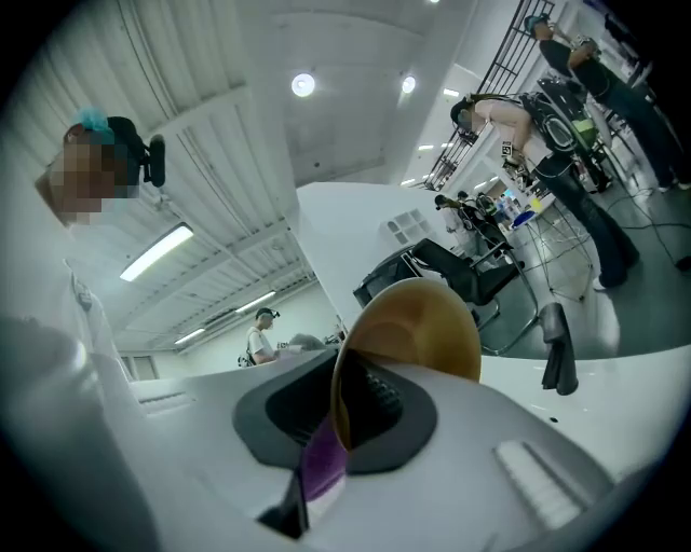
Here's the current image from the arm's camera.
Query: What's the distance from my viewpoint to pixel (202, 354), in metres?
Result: 3.80 metres
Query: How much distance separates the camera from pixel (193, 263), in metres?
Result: 2.12 metres
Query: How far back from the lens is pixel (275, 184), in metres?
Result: 1.65 metres
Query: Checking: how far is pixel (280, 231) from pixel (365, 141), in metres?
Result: 5.28 metres
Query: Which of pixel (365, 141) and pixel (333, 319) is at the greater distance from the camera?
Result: Pixel (365, 141)
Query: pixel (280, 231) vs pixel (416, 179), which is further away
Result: Pixel (416, 179)
